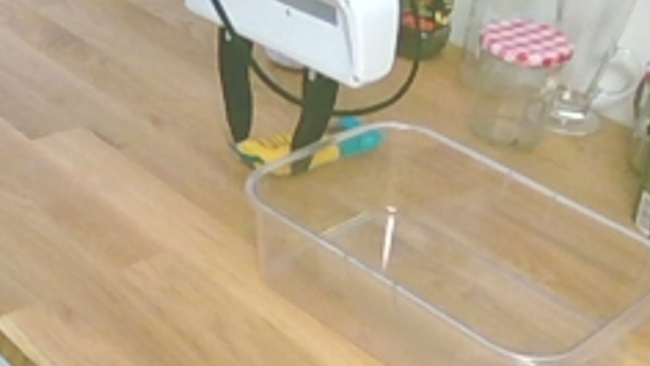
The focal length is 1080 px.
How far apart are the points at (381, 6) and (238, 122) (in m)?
0.19
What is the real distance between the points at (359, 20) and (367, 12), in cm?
0.9
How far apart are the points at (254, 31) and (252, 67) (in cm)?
5.5
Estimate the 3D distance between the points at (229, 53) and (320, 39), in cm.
11.3
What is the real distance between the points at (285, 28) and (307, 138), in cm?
8.6
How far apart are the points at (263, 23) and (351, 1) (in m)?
0.10
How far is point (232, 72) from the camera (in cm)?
87.3
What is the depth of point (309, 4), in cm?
77.8
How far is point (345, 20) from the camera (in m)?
0.75
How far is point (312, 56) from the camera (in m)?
0.79
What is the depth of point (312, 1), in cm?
77.5
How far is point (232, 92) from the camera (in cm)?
88.2
